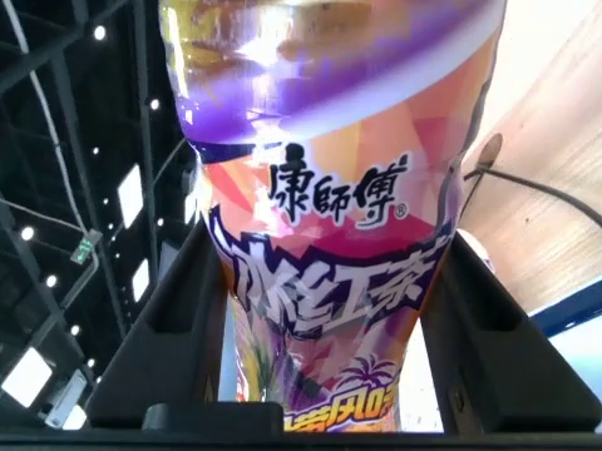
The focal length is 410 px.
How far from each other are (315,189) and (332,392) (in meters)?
0.06

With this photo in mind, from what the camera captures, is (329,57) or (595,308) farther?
(595,308)

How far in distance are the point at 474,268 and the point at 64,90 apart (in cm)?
412.1

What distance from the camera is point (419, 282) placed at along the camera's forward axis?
90 millimetres

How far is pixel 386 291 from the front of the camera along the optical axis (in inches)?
3.43

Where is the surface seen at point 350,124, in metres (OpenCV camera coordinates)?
(0.008, -0.016, 0.064)

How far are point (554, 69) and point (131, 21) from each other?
4.14 metres

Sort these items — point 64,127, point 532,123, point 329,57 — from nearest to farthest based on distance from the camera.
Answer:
point 329,57 < point 532,123 < point 64,127

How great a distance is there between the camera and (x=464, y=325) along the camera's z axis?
83mm

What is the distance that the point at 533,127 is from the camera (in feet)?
1.31

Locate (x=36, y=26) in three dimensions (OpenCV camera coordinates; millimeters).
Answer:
(-2038, -1535, 3107)

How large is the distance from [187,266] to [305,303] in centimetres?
2.9

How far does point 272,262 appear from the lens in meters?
0.08

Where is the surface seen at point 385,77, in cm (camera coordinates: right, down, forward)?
(1.2, -2.2, 6.1)

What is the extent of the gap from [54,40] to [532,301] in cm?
396.7

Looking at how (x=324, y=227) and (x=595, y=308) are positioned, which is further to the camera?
(x=595, y=308)

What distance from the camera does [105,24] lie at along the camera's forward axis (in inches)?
140.73

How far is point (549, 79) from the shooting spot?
1.318ft

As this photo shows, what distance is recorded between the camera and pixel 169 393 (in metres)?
0.07

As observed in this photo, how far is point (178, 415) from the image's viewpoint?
6.1cm

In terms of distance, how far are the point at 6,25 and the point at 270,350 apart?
3.86 metres

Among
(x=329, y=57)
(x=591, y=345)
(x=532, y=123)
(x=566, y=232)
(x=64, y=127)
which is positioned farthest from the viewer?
(x=64, y=127)

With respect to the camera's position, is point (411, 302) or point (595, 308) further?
point (595, 308)
